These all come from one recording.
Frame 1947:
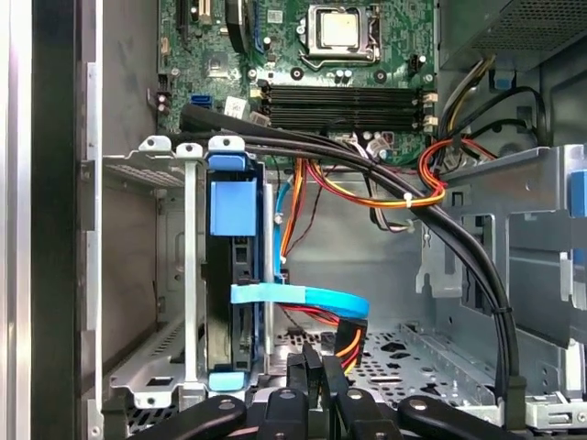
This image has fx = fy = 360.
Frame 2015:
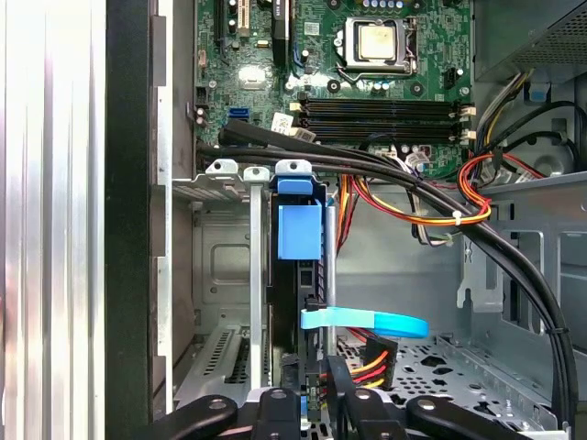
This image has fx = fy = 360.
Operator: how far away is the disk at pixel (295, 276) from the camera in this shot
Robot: 18.0 cm
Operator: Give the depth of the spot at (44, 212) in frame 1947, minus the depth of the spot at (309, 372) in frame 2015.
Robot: -2.4 cm
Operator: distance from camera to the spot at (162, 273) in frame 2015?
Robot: 16.3 cm
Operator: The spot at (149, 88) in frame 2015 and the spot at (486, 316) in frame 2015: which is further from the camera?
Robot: the spot at (486, 316) in frame 2015
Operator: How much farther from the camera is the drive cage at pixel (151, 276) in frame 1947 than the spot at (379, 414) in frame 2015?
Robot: 20.9 cm
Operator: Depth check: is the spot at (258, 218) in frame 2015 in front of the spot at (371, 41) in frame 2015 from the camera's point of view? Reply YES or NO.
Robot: YES
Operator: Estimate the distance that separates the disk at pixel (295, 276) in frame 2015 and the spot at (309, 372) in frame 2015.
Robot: 4.8 cm
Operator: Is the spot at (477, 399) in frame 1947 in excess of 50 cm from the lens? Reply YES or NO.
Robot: NO
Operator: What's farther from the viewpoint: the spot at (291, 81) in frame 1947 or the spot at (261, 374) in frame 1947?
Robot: the spot at (291, 81) in frame 1947
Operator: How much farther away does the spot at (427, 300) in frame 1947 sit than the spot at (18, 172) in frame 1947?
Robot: 18.8 cm
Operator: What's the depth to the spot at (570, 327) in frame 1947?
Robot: 17.9 cm
